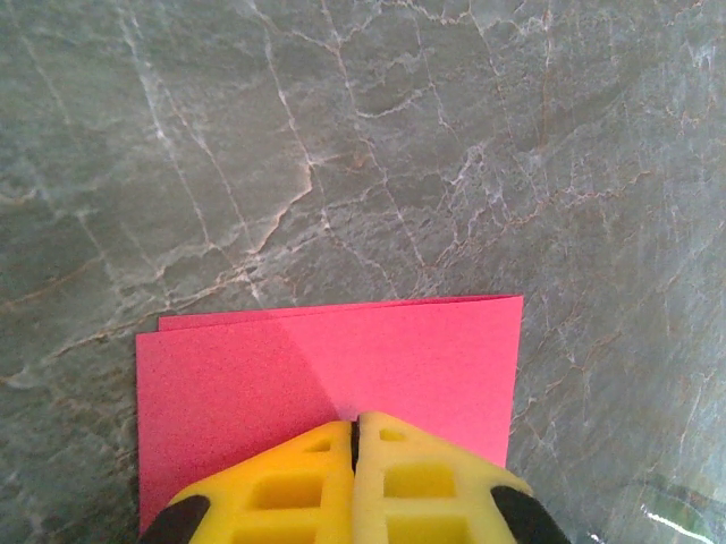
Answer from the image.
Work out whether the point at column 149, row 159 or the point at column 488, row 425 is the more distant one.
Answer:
point at column 488, row 425
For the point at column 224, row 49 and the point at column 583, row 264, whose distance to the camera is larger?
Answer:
point at column 583, row 264
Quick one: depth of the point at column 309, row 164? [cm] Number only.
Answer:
8.1
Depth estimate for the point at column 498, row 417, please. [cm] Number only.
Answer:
12.4
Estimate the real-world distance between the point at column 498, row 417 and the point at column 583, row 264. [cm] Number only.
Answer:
6.2
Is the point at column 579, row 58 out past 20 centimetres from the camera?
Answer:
No
